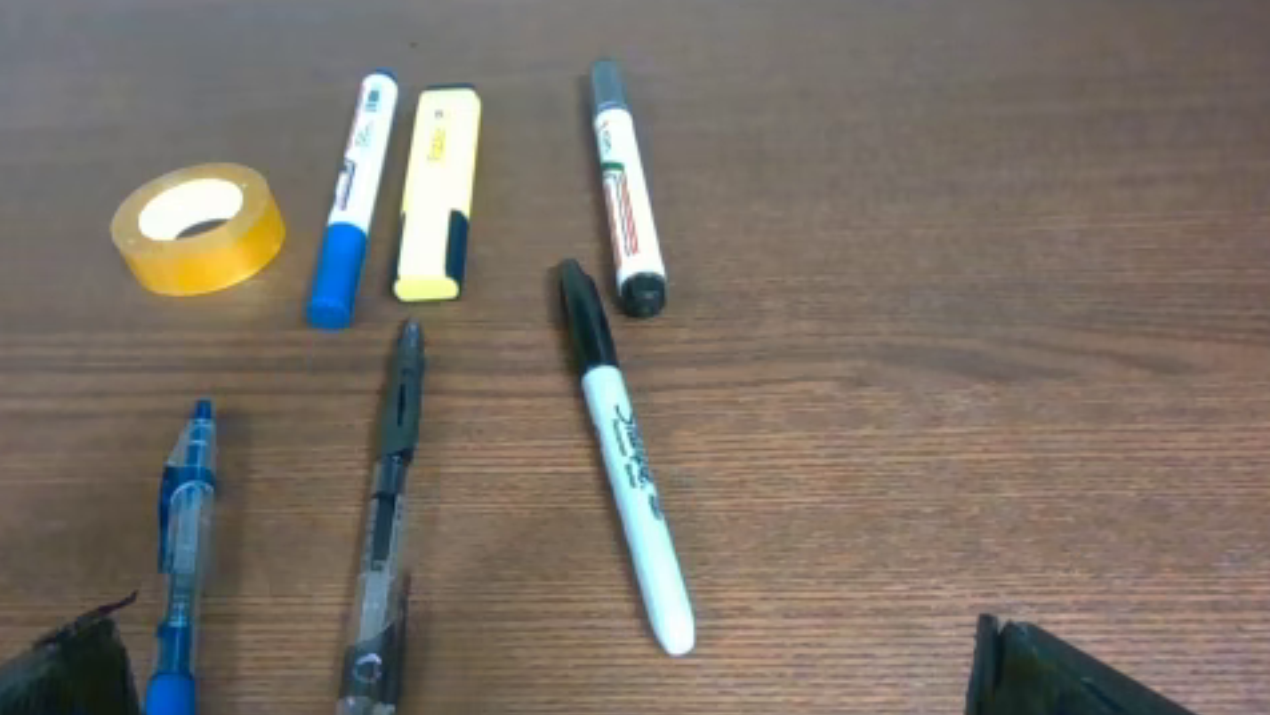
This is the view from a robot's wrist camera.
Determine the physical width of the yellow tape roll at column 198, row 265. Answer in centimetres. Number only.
5.3
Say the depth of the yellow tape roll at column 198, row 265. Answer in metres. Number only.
0.304
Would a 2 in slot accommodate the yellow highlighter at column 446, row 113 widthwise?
yes
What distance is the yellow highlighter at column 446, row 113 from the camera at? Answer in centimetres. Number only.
34.9
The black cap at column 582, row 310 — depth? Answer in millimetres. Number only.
281
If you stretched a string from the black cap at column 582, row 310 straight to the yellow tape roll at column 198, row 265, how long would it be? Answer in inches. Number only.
5.4
